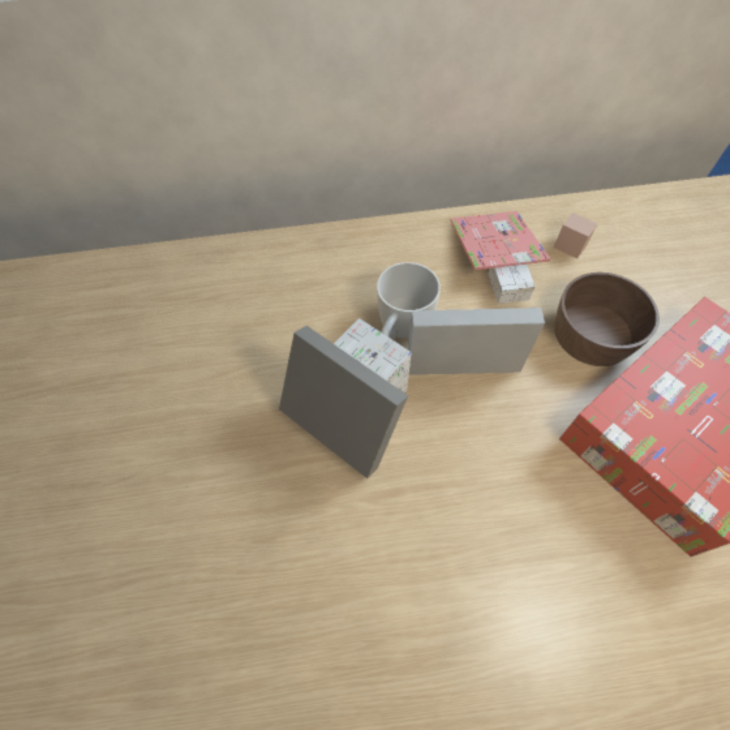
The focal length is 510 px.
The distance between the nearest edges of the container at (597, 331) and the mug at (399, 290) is 6.1 inches.
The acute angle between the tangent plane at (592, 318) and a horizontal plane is 0°.
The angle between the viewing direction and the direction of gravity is 30°.
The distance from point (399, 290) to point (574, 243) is 10.6 inches.
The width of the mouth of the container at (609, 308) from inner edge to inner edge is 4.4 inches.
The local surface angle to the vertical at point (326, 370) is 24°.
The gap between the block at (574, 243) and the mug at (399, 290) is 8.8 inches.
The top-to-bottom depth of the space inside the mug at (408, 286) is 2.6 inches.
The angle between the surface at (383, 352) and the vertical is 90°.
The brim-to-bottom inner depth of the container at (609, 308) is 2.1 inches.
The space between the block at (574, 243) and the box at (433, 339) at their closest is 8.2 inches.
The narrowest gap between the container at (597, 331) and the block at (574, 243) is 2.9 inches.
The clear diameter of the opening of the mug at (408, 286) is 3.0 inches.
